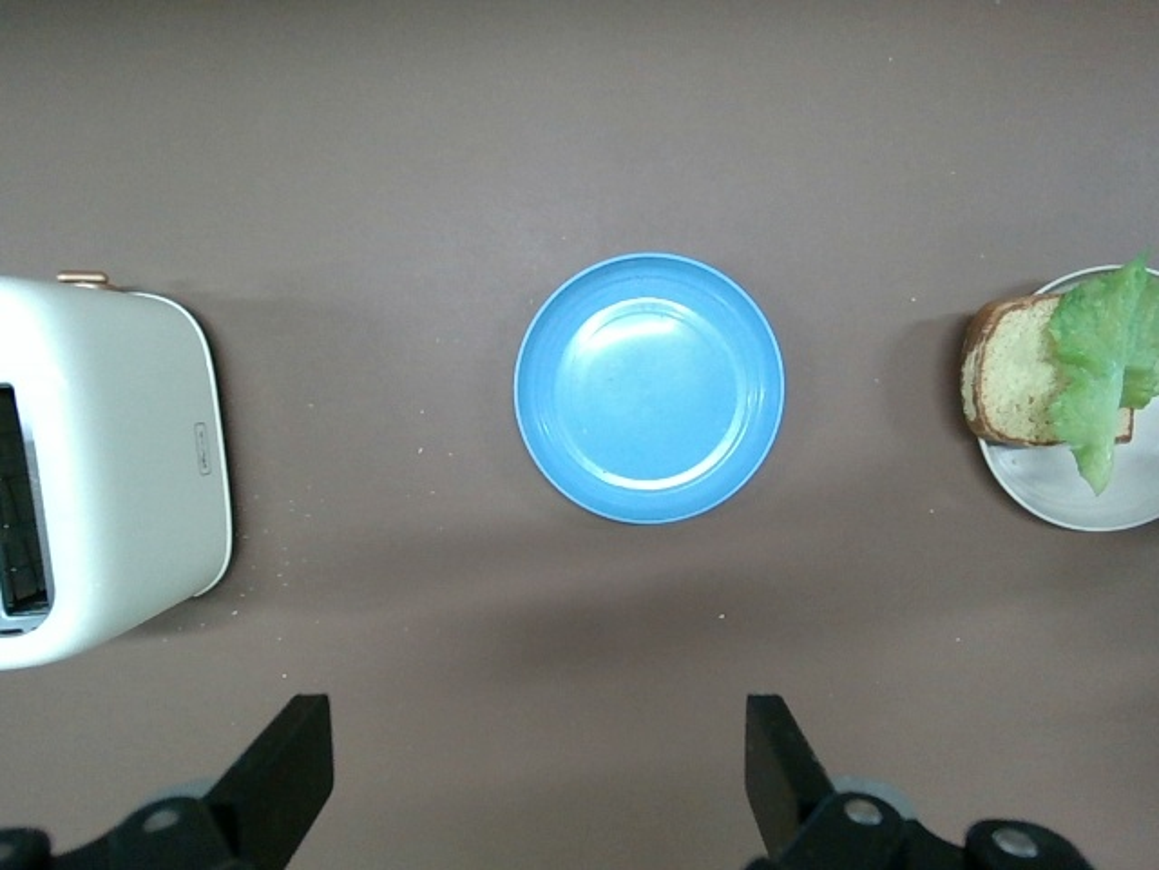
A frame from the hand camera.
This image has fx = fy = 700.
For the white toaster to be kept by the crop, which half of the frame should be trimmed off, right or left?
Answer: right
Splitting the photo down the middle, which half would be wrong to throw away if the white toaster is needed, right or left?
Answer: left
